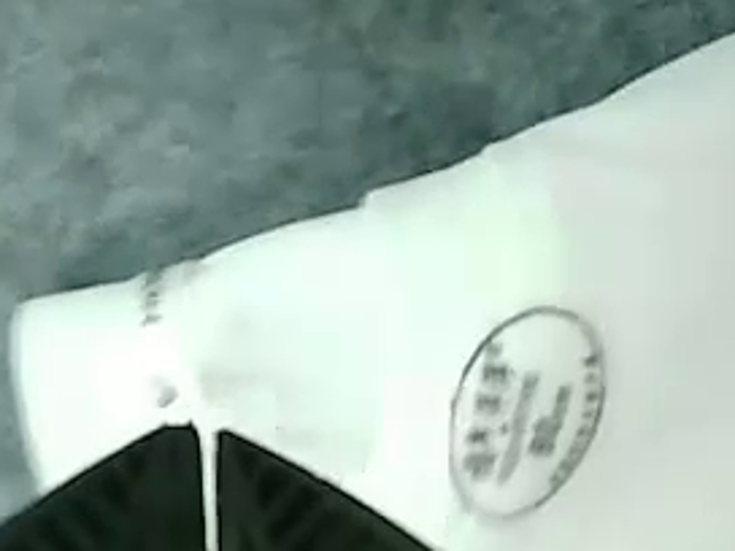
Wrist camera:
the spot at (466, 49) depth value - 6.6 in
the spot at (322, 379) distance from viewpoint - 6.4 in
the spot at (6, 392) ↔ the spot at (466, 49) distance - 3.3 in
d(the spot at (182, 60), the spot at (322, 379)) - 1.9 in
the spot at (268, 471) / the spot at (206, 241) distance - 2.2 in
